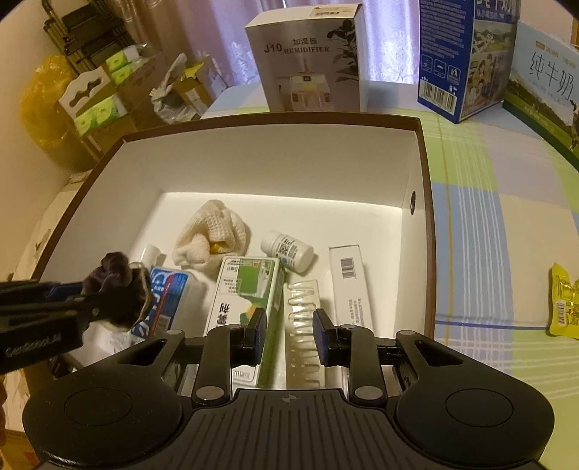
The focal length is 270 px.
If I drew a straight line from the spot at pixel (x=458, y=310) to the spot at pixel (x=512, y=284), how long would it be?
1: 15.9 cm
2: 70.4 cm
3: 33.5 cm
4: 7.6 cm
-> 4
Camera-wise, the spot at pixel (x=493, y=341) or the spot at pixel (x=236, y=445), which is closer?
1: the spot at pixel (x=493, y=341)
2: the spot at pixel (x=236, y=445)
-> 2
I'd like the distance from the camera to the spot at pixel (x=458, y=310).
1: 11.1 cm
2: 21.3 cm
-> 2
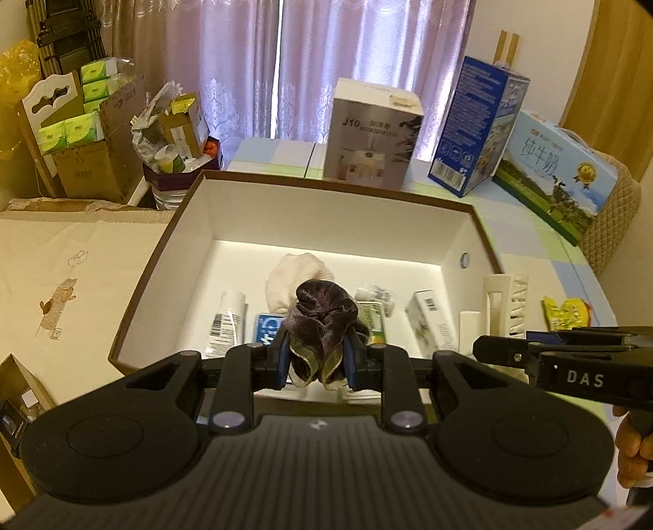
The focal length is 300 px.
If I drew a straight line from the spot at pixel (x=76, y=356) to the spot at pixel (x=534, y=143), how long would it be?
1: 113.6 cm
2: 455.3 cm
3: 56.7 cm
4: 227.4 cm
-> 1
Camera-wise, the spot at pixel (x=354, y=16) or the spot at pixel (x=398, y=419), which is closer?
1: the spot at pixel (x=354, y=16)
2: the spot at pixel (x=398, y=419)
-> 2
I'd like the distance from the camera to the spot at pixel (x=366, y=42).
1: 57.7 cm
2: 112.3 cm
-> 2
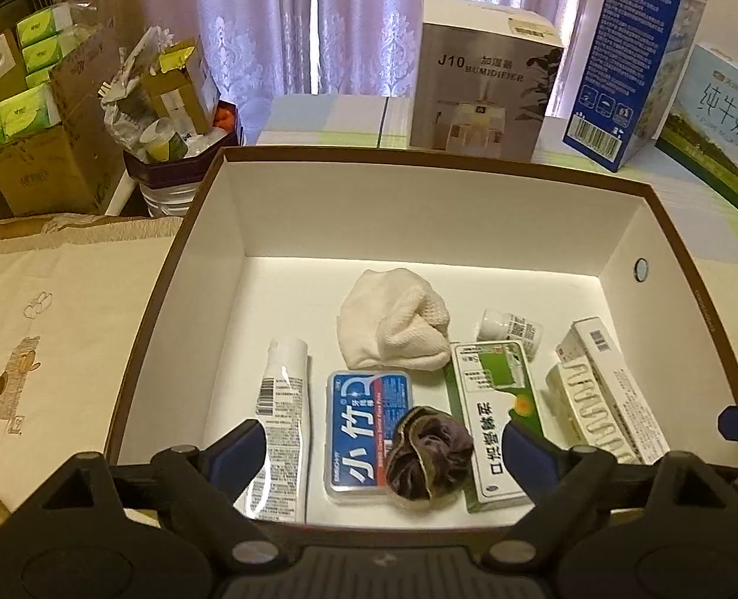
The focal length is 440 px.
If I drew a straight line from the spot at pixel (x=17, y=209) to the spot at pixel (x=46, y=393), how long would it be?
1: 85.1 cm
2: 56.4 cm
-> 2
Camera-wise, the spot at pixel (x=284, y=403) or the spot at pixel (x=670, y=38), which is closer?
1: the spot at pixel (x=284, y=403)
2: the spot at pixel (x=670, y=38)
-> 1
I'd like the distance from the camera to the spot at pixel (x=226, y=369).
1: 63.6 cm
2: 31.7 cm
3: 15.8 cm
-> 2
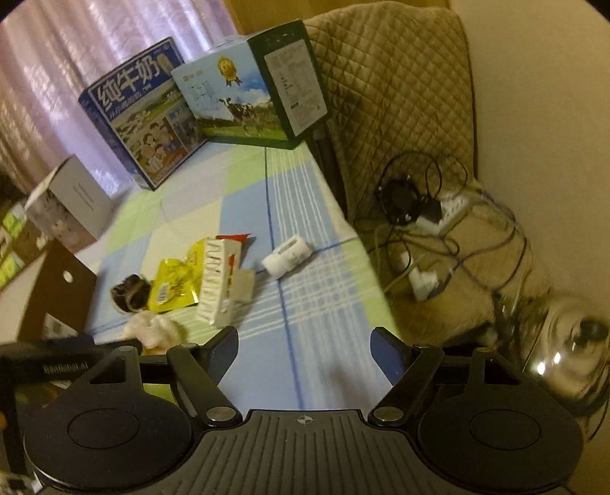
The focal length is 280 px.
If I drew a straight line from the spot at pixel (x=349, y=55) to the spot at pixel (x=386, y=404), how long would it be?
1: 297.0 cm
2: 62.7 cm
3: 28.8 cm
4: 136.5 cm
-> 2
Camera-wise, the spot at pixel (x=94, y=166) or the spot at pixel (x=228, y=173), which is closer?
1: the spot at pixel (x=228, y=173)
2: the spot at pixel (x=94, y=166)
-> 1
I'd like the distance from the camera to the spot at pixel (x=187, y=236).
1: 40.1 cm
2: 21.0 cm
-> 1
